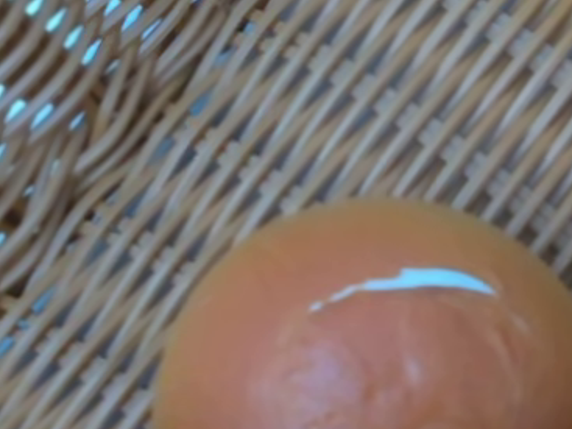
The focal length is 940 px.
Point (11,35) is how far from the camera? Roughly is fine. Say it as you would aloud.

one hundred fifty millimetres

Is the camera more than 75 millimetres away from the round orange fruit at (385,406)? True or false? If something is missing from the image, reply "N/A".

true

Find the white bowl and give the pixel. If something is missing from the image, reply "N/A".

N/A

